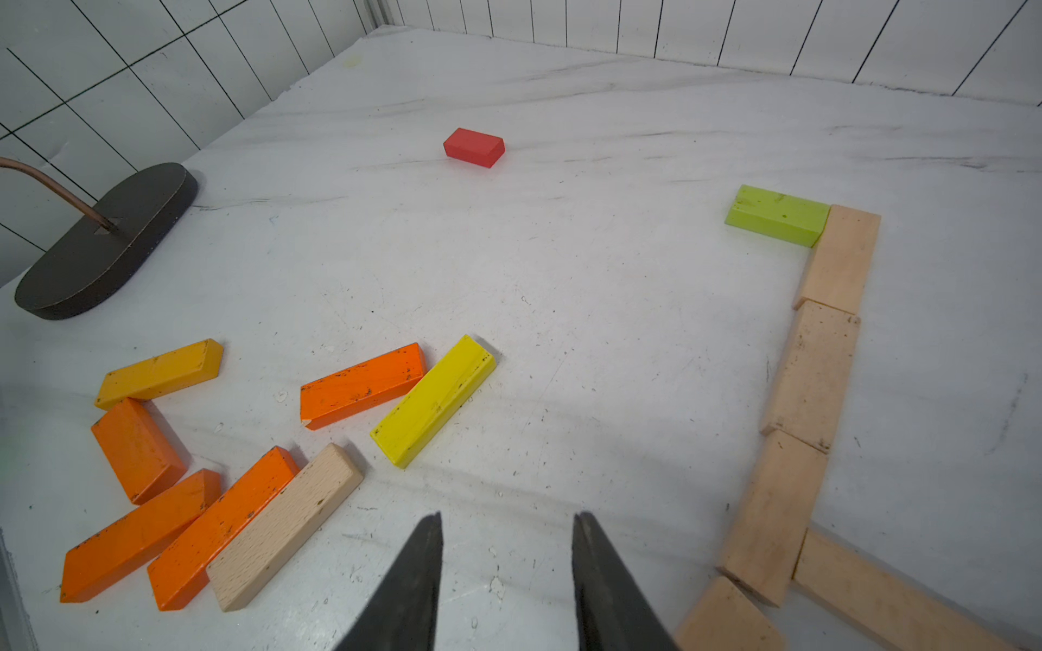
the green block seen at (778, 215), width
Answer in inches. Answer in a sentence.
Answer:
The green block seen at (778, 215) is approximately 1.3 inches in width.
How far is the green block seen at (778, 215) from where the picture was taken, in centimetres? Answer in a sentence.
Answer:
The camera sees the green block seen at (778, 215) at a depth of 26.9 centimetres.
